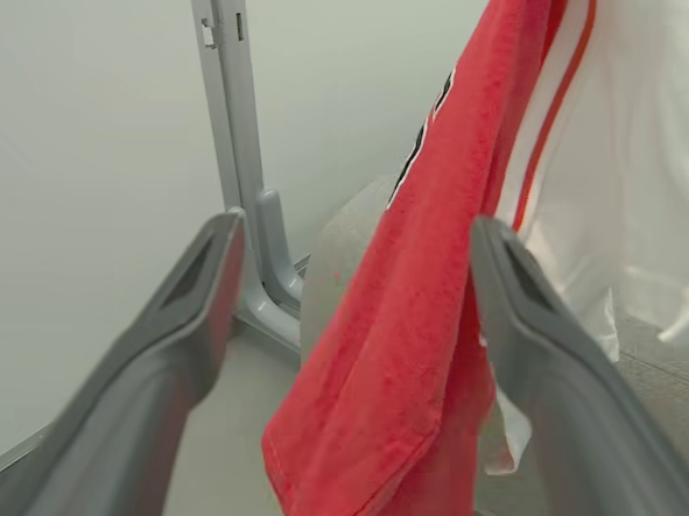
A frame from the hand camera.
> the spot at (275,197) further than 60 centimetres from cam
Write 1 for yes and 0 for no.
1
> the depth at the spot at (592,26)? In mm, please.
163 millimetres from the camera.
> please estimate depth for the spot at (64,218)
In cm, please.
Somewhere near 61.9 centimetres.
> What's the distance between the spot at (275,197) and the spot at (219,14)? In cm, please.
Just about 28.1 centimetres.
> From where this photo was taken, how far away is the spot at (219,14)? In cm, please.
Maybe 68.6 centimetres.
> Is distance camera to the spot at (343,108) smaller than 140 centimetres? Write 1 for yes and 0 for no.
1
